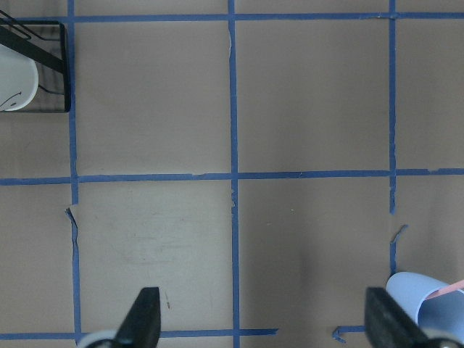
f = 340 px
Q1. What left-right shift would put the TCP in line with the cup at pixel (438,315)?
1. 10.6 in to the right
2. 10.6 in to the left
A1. 1

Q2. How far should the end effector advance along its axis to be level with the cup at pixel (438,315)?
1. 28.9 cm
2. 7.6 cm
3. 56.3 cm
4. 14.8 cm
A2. 1

